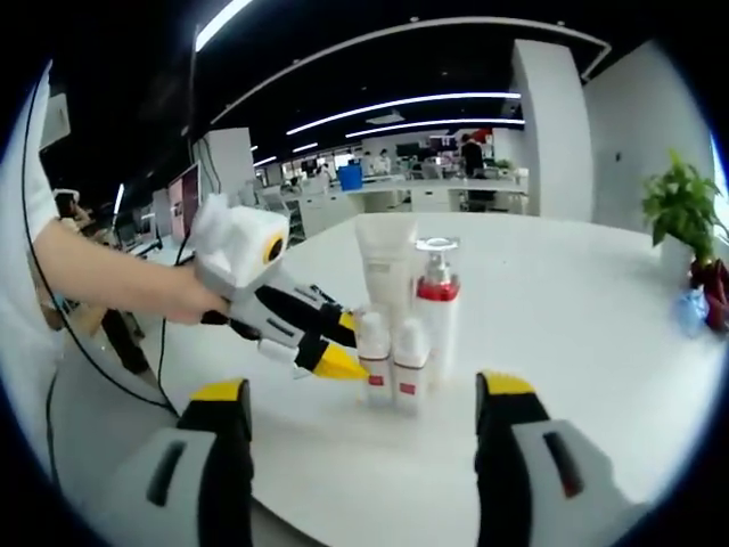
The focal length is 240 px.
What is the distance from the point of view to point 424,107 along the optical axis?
419.4 centimetres

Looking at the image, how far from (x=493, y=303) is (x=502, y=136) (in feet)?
17.63

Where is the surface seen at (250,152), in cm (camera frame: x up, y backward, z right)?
(243.0, -403.0, -228.3)

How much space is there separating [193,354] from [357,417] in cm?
32.7

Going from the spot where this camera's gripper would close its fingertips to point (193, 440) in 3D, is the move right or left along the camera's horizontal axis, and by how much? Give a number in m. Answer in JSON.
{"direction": "left", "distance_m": 0.067}

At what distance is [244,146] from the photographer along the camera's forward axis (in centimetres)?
390.9

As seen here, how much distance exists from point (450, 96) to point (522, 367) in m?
4.71

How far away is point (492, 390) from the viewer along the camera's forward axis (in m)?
0.07

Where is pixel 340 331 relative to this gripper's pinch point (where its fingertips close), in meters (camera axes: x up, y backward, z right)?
(-0.003, -0.103, -0.034)

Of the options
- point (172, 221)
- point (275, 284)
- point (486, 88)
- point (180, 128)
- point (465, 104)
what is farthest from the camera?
point (465, 104)

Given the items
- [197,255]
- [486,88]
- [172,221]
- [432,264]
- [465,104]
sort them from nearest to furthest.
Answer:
[197,255] → [432,264] → [172,221] → [486,88] → [465,104]

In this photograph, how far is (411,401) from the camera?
20.1 cm

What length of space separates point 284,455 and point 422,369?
0.17 m

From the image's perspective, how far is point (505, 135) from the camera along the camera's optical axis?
3834 millimetres

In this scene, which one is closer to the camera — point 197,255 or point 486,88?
point 197,255

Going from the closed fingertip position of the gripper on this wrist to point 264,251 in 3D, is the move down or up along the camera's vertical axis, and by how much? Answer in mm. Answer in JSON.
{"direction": "up", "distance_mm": 71}

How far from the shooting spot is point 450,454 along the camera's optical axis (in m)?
0.16

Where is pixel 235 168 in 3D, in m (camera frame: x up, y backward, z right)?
(2.004, -3.836, -2.459)

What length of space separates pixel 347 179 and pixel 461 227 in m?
2.37

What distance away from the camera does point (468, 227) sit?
0.81 m

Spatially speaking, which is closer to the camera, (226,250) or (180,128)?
(226,250)

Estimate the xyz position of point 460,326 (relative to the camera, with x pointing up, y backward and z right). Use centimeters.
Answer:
(-8.3, -33.5, 14.9)

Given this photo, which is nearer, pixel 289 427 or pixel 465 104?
pixel 289 427

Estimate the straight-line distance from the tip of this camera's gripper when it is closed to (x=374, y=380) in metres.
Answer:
0.10

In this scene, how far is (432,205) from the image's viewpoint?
7.454ft

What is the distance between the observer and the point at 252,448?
18.5 cm

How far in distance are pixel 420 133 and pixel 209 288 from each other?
5544 mm
